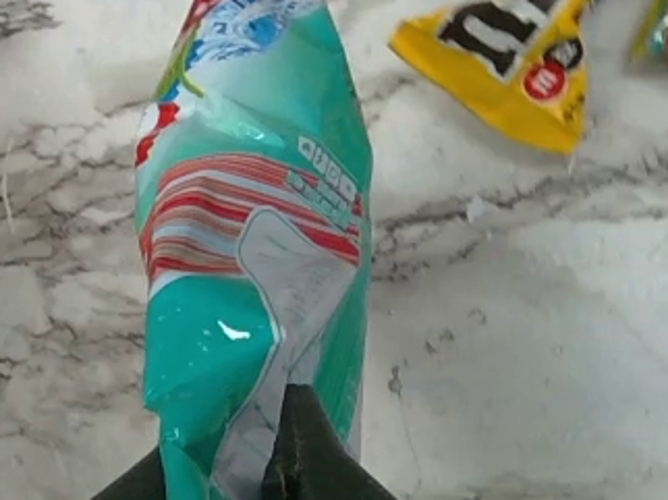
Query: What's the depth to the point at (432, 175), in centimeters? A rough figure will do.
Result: Close to 29 cm.
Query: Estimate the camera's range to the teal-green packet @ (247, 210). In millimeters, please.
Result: Estimated at 126 mm.
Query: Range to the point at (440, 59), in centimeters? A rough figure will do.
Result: 25 cm from the camera.
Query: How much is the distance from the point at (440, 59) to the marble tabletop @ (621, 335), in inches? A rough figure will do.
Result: It's about 4 in.
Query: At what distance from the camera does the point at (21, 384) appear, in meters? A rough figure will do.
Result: Depth: 0.33 m.
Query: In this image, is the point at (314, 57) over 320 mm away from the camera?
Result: No.
